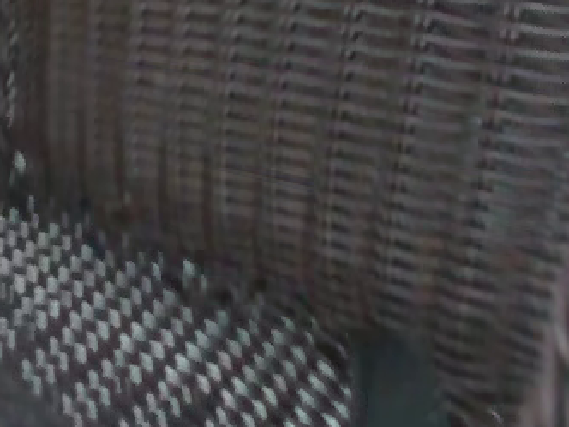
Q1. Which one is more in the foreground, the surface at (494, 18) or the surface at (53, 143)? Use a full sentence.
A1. Depth-wise, of the surface at (494, 18) and the surface at (53, 143), the nearer is the surface at (494, 18).

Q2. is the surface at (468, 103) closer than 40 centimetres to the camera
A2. Yep

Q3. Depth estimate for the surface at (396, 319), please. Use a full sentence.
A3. In camera coordinates, the surface at (396, 319) has a depth of 32.2 centimetres.

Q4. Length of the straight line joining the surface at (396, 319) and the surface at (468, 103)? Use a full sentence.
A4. The distance separating the surface at (396, 319) and the surface at (468, 103) is roughly 7.2 centimetres.

